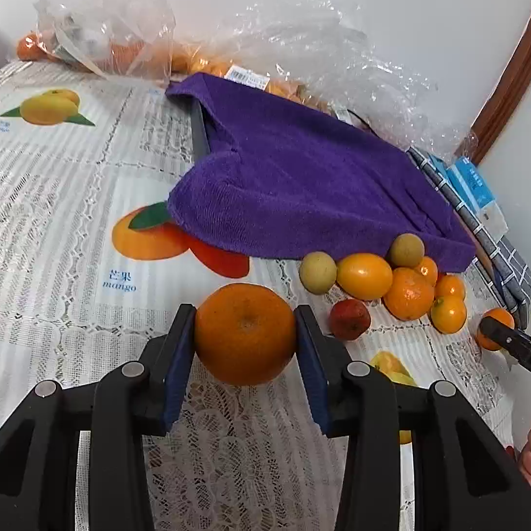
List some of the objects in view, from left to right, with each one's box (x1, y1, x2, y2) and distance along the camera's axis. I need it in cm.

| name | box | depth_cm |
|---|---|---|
| purple towel | [167, 74, 475, 272] | 25.1 |
| clear plastic bag | [174, 0, 475, 163] | 41.8 |
| round brown fruit | [299, 251, 337, 294] | 17.3 |
| round brown fruit | [329, 299, 371, 340] | 15.8 |
| oval yellow-orange fruit | [336, 253, 392, 301] | 18.1 |
| round brown fruit | [388, 233, 425, 268] | 19.9 |
| blue and white package | [431, 156, 508, 242] | 43.9 |

